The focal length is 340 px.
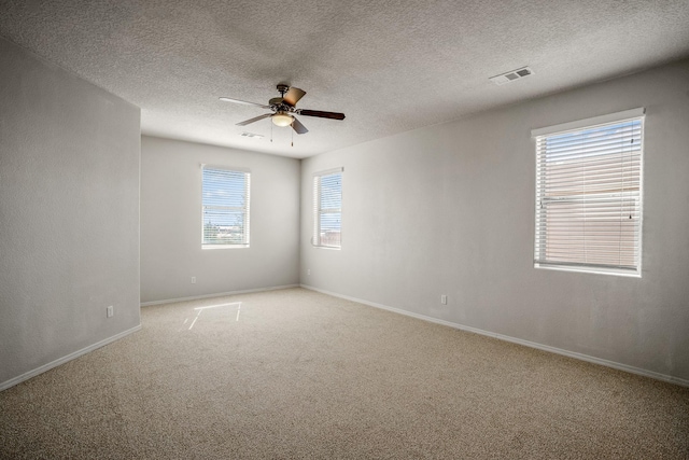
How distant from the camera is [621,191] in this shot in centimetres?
318

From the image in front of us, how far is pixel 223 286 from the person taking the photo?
617 centimetres

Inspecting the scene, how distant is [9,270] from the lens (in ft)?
8.89

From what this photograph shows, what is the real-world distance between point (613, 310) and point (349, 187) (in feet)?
13.2

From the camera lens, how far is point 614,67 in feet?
9.73

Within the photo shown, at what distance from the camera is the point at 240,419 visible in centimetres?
226

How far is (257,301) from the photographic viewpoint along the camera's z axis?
18.9 ft

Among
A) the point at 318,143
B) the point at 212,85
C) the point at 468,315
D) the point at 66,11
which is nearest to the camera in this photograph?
the point at 66,11

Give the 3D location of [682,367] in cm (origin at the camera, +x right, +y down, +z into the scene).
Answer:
(279, 114, 282)

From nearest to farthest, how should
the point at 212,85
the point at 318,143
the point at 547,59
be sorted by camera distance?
the point at 547,59, the point at 212,85, the point at 318,143

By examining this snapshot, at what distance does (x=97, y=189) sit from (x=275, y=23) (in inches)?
104

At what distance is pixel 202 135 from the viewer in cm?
531

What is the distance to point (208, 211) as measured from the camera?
6.05 meters

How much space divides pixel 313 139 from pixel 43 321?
4.00 meters

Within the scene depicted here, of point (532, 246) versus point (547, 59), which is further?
point (532, 246)

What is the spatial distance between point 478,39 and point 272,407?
3073mm

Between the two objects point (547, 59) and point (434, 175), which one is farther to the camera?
point (434, 175)

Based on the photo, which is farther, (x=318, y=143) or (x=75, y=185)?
(x=318, y=143)

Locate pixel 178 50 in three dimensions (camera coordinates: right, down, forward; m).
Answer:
(-1.33, -1.44, 2.74)

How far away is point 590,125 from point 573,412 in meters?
2.59

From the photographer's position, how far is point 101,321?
3.65 meters

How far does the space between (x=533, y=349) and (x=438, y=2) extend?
3391 millimetres

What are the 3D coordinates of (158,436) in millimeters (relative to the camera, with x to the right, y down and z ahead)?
(-1120, 1247, 2061)
